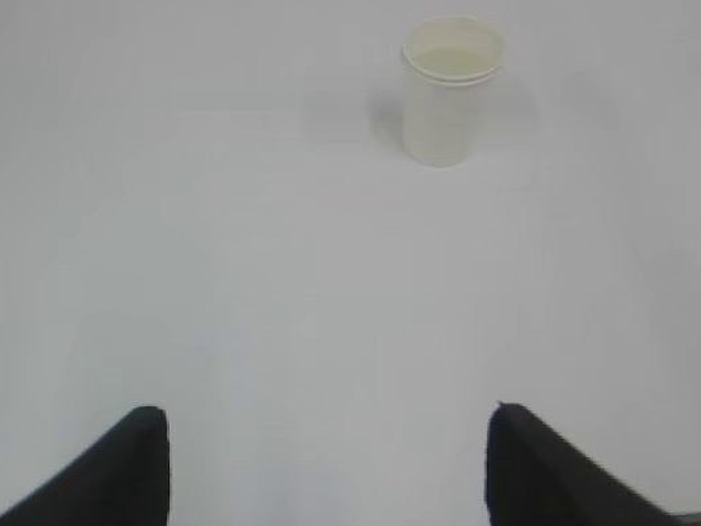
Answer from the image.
### Is the cup located at [452, 54]'s width under 10 centimeters?
yes

### Guess the length of the cup located at [452, 54]. Measure in centimeters.
10.0 centimeters

